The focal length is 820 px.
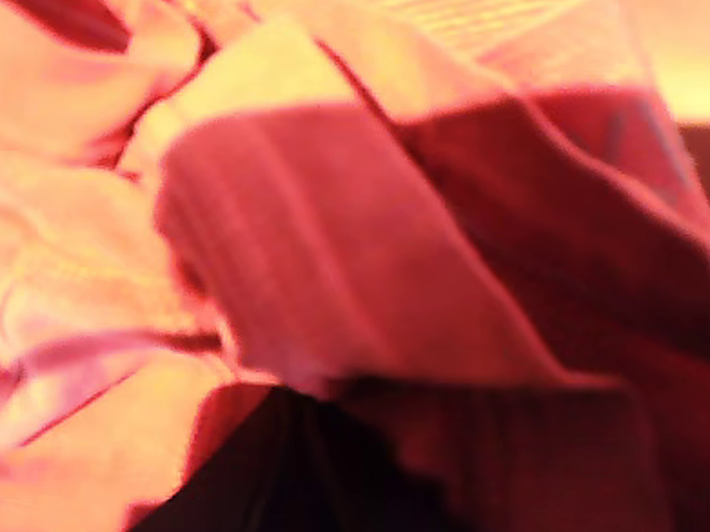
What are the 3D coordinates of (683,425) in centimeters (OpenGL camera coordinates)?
(4.0, -1.9, -10.6)

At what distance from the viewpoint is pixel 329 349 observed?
0.111 metres

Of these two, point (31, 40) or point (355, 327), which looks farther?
point (31, 40)

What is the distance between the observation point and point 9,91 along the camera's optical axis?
13.7cm

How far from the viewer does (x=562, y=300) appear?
0.116 metres

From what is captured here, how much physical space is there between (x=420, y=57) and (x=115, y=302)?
0.061m

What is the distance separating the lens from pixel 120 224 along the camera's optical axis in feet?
0.440

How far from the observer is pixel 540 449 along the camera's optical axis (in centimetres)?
10.5

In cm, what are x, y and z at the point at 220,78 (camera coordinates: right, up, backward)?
(-2.1, 2.9, -12.5)

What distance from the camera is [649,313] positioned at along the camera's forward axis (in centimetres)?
11.0

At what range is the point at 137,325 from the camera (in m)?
0.130

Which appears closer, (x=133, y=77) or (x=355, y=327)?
(x=355, y=327)

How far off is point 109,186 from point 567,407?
0.080m

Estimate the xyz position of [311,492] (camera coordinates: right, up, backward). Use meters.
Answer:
(-0.006, -0.031, -0.112)

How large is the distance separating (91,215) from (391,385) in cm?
5.9

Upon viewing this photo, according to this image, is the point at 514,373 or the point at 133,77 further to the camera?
the point at 133,77

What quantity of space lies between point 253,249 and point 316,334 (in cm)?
1.5

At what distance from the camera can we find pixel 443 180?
0.120 m

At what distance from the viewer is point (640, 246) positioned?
10.9 cm
